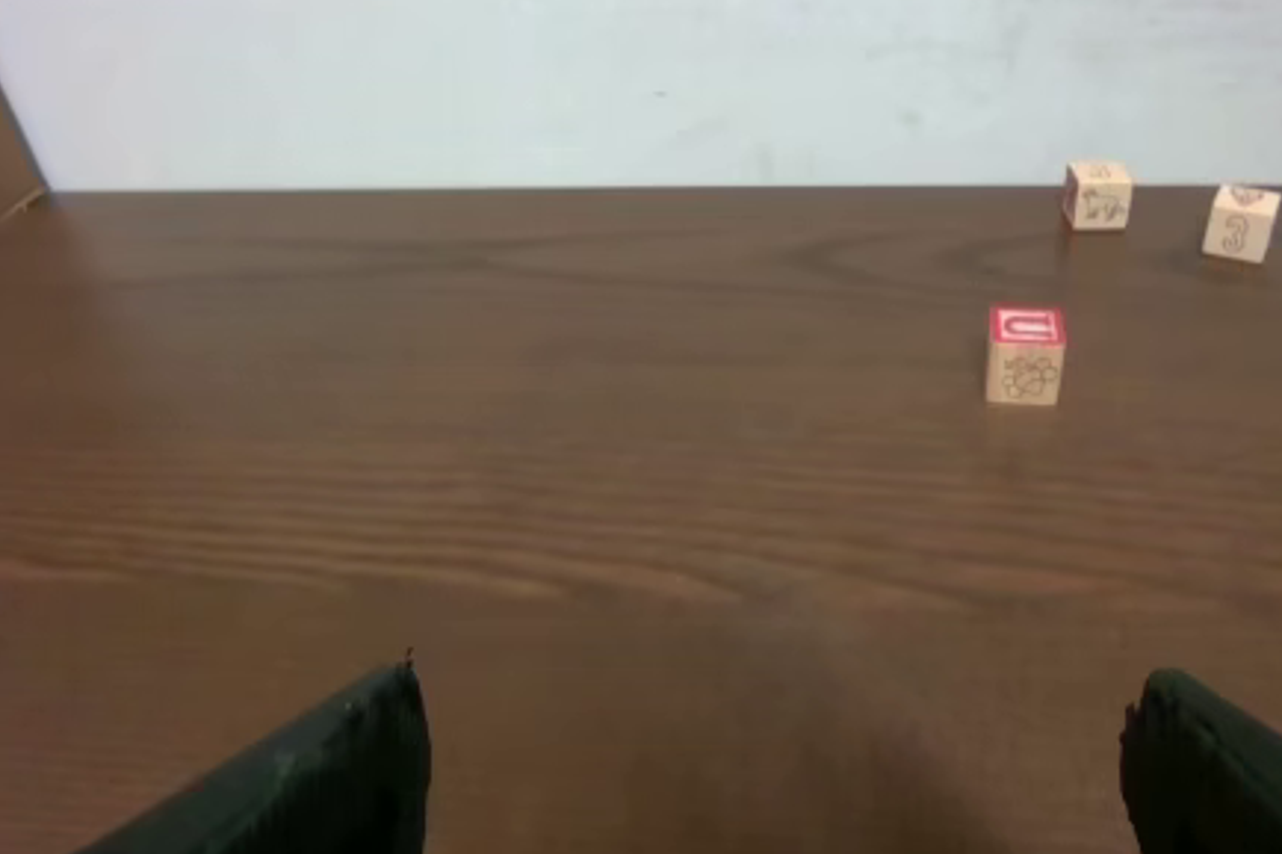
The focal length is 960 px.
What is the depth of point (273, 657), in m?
0.308
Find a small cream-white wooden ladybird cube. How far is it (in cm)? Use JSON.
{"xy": [1023, 329], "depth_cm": 39.6}
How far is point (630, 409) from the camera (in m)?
0.414
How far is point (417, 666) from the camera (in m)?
0.303
